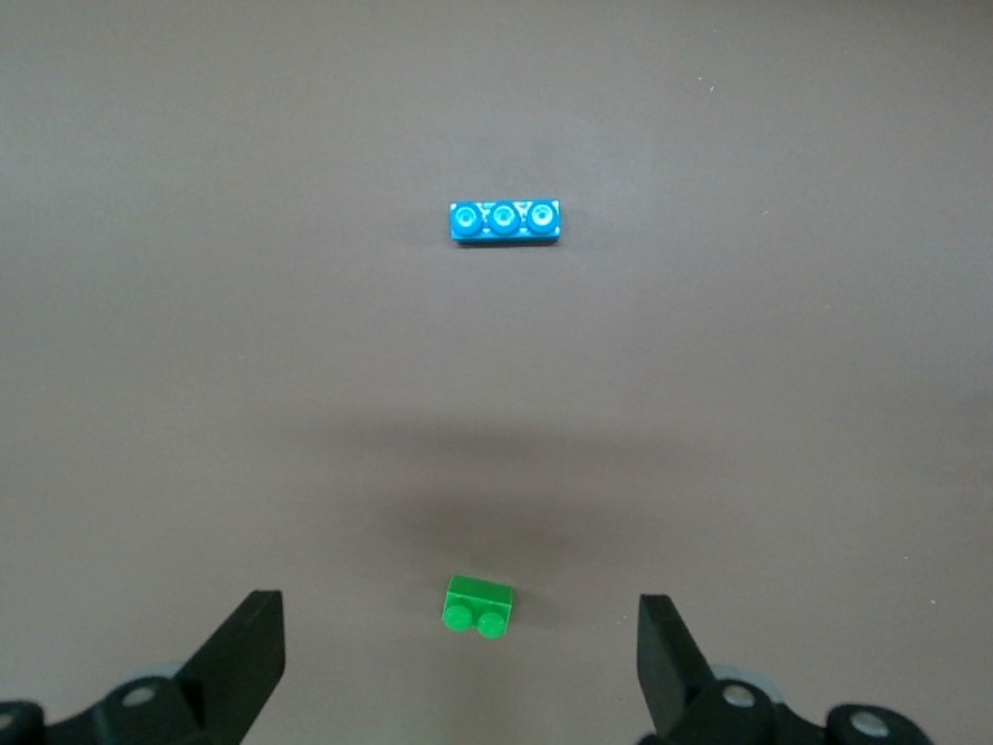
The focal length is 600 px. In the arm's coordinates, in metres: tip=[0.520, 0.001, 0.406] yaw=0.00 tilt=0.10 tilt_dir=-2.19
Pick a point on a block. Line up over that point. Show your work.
Block: at (477, 604)
Where the gripper would land: (516, 370)
Gap right in the picture ≈ -0.039 m
Gap up in the picture ≈ -0.215 m
Picture right, in the arm's axes = (cos(yaw), sin(yaw)) = (cos(0.00), sin(0.00)) = (1.000, 0.000)
Picture up, in the arm's axes = (-sin(yaw), cos(yaw)) = (0.000, 1.000)
Move = gap right * picture right + gap up * picture up = -0.039 * (1.000, 0.000) + (-0.215) * (0.000, 1.000) = (-0.039, -0.215) m
Goal = tip + move = (0.520, 0.001) + (-0.039, -0.215) = (0.481, -0.214) m
Distance to move = sqrt((-0.039)^2 + (-0.215)^2) = 0.219 m
Lined up already (within 0.02 m)? 0.219 >= 0.02, so no
